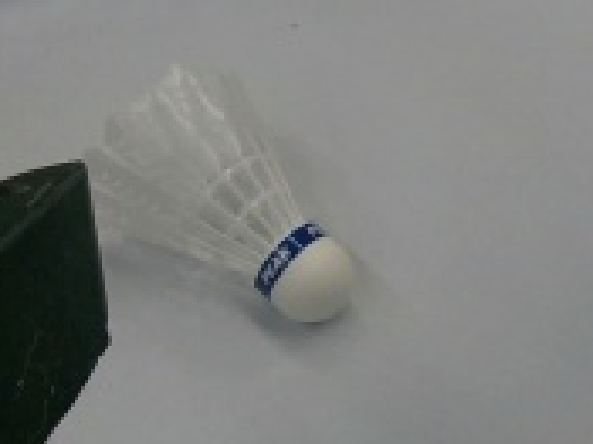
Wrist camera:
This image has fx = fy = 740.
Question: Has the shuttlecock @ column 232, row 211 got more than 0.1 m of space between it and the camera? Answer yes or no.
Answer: Yes

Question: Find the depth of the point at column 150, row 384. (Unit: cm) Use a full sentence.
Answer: The point at column 150, row 384 has a depth from the camera of 21.3 cm.

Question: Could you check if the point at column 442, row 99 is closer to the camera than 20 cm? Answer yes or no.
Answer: No

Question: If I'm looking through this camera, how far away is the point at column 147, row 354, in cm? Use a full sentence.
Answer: Along the camera's viewing axis, the point at column 147, row 354 is 22.0 cm out.

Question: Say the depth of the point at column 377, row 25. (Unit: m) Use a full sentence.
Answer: Looking through the camera, the point at column 377, row 25 is about 0.331 m away.

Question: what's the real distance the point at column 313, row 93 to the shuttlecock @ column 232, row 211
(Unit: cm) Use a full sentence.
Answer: The actual distance between the point at column 313, row 93 and the shuttlecock @ column 232, row 211 is close to 10.1 cm.

